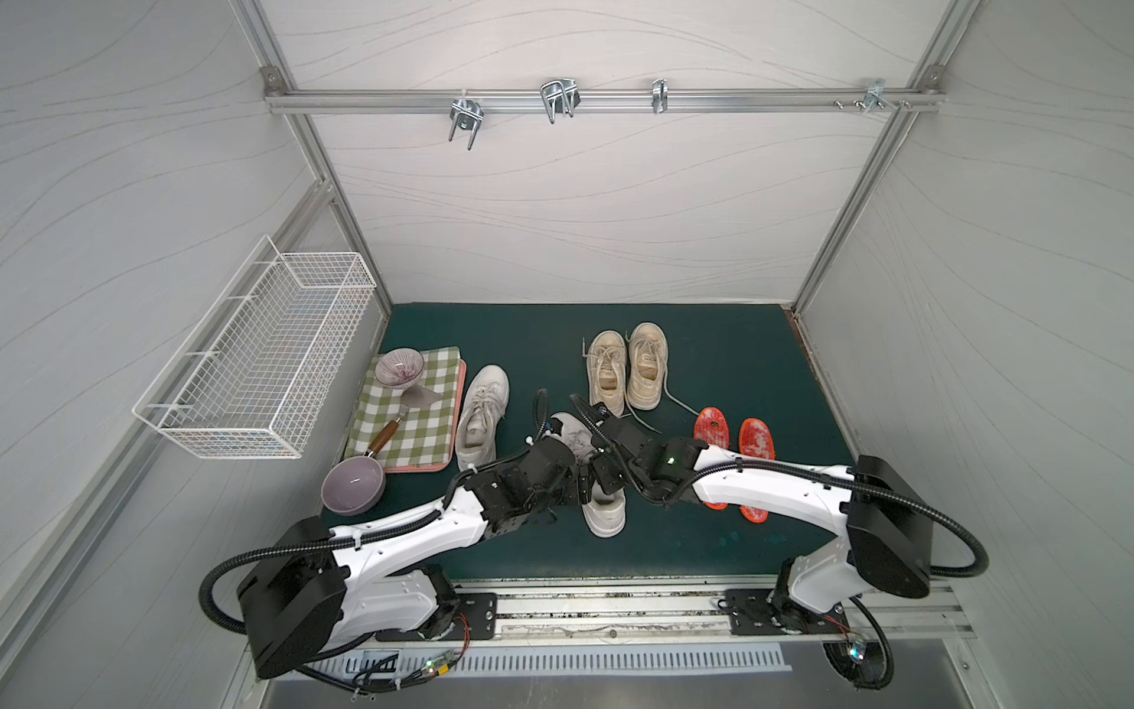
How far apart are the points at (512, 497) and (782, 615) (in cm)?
45.3
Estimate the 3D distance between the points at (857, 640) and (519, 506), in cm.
62.5
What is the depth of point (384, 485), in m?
0.86
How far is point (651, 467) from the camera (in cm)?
62.0
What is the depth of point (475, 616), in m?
0.75
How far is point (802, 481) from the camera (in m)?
0.49
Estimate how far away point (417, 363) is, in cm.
107.2
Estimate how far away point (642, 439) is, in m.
0.64
